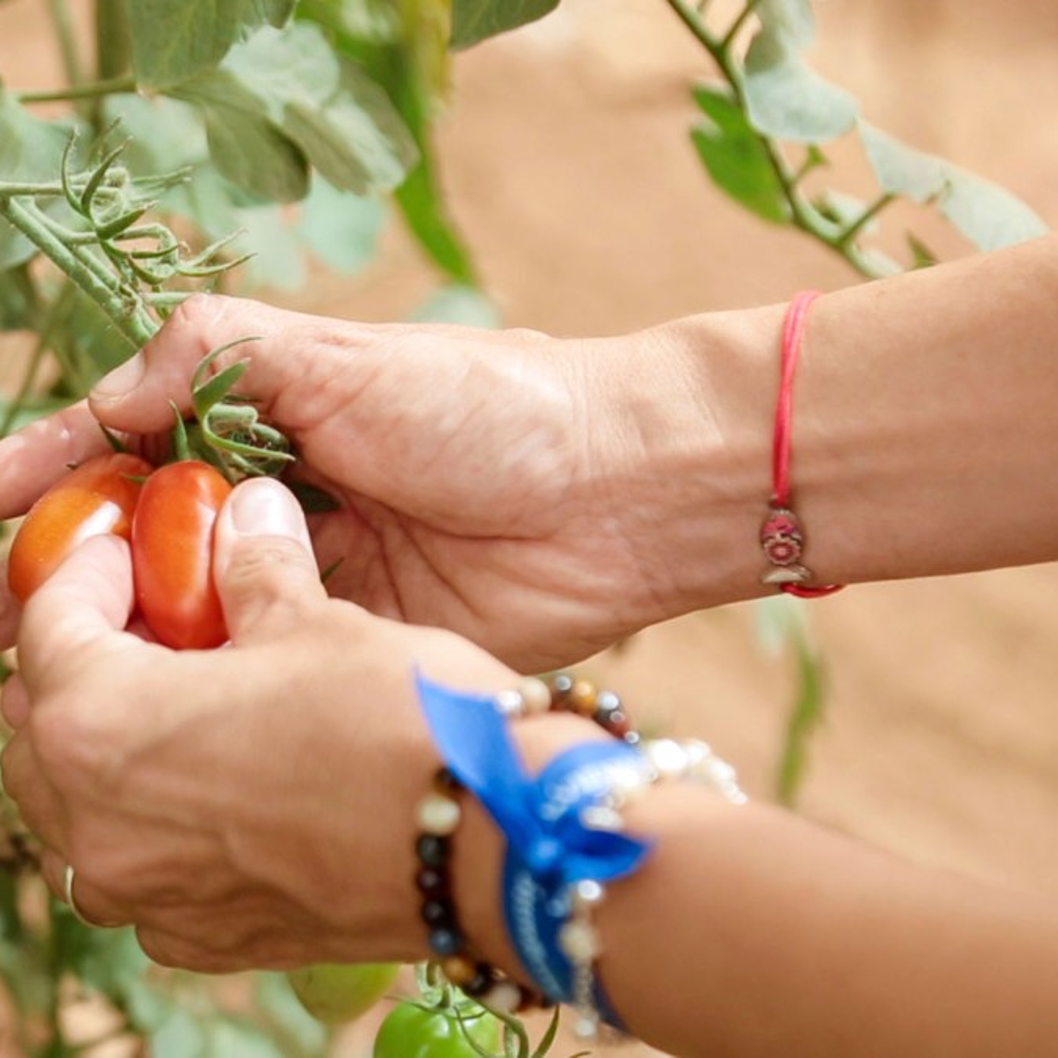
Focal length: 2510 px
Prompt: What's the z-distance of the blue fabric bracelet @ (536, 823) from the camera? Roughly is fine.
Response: Its depth is about 17in.

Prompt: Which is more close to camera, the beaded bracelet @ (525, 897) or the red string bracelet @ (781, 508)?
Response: The beaded bracelet is closer to the camera.

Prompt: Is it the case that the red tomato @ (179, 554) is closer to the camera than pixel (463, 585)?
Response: yes

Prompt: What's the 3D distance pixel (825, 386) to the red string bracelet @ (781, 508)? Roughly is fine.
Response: Straight line: 1in.

